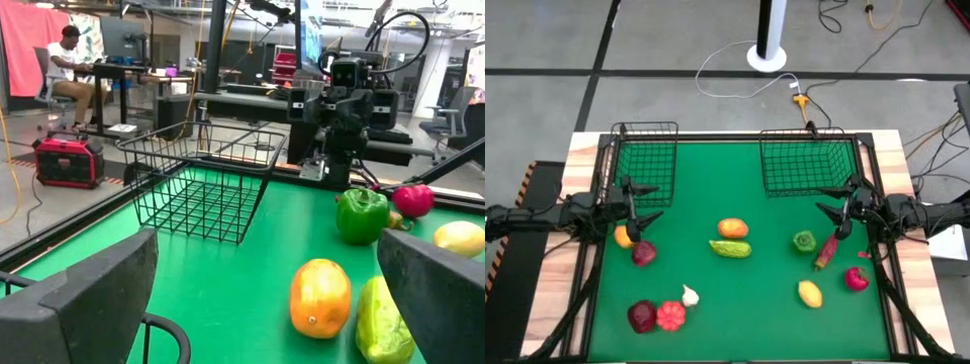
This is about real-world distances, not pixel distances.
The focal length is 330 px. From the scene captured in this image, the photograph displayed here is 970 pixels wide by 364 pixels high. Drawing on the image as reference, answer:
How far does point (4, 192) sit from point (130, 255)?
10.930ft

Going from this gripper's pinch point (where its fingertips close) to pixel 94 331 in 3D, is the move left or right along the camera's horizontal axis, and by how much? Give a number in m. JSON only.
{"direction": "left", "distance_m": 0.041}

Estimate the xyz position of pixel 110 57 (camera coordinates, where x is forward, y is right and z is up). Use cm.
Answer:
(429.9, -173.9, 164.7)

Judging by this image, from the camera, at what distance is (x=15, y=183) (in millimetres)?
2946

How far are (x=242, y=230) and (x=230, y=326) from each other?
0.665 ft

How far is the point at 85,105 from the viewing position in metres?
4.600

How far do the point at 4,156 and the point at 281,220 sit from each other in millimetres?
4113

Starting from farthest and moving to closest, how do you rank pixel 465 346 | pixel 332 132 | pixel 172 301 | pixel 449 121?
pixel 449 121
pixel 332 132
pixel 172 301
pixel 465 346

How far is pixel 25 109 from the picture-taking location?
18.514ft

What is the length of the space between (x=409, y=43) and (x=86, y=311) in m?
5.090

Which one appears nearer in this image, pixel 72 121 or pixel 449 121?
pixel 449 121

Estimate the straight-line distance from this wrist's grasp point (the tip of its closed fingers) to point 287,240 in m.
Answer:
0.395

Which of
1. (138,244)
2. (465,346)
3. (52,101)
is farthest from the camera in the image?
(52,101)

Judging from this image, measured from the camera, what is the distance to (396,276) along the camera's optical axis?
0.314 ft

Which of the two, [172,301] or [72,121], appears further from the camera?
[72,121]

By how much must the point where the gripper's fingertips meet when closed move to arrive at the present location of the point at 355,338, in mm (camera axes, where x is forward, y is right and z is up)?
(192, 96, -126)

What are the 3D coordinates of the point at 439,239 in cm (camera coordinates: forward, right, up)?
(48.4, 29.4, -8.5)

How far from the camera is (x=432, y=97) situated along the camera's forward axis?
466.2 centimetres

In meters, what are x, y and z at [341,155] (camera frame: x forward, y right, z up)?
(0.726, 0.220, 0.059)

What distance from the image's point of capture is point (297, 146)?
1.023 metres

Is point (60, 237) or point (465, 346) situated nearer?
point (465, 346)

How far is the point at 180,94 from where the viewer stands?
4778 millimetres

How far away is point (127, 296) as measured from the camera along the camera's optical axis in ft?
0.272

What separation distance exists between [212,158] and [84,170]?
2.478 m

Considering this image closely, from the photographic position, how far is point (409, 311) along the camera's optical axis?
3.54 inches

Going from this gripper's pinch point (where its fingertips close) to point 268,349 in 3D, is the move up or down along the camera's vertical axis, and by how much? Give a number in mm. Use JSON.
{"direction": "down", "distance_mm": 133}

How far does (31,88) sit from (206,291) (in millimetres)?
6422
